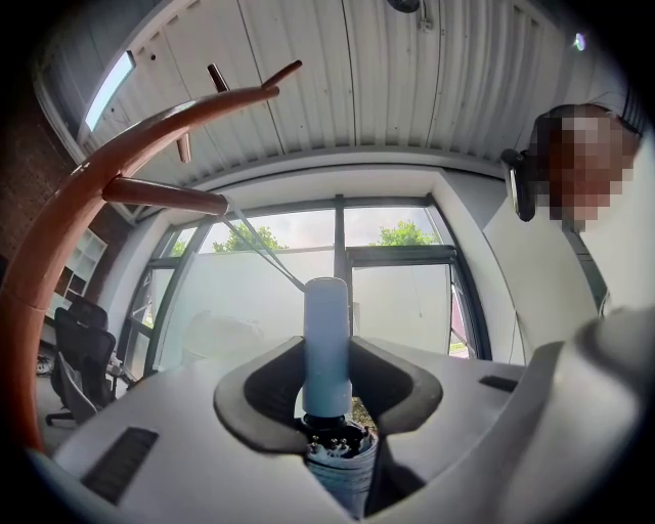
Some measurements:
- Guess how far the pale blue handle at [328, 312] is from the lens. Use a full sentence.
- In camera coordinates, the pale blue handle at [328, 312] has a depth of 10.0 centimeters.
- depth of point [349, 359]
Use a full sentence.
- Point [349, 359] sits 9.3 centimeters from the camera.
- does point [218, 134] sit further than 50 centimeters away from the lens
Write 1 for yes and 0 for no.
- 1
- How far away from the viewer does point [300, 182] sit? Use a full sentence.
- Point [300, 182] has a depth from the camera of 135.5 centimeters.
